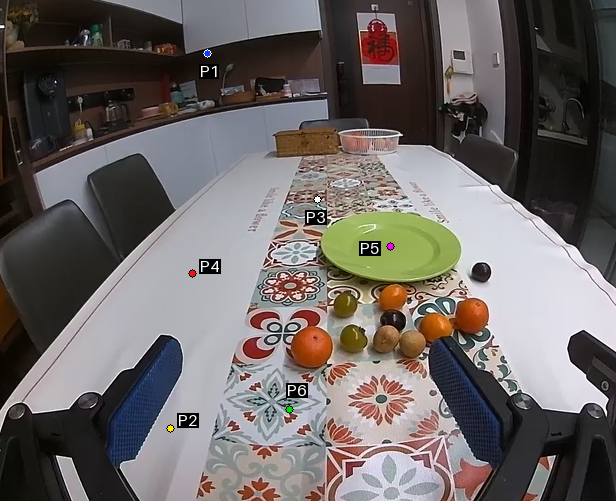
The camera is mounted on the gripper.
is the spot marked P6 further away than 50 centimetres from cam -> no
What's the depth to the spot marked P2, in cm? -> Roughly 22.0 centimetres from the viewpoint.
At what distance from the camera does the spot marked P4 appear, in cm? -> Approximately 46.1 centimetres.
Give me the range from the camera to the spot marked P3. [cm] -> 70.6 centimetres.
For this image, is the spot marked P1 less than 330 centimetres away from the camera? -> yes
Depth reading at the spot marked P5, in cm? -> I'd say 47.0 centimetres.
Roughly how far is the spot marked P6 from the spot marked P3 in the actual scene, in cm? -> Best guess: 53.7 centimetres.
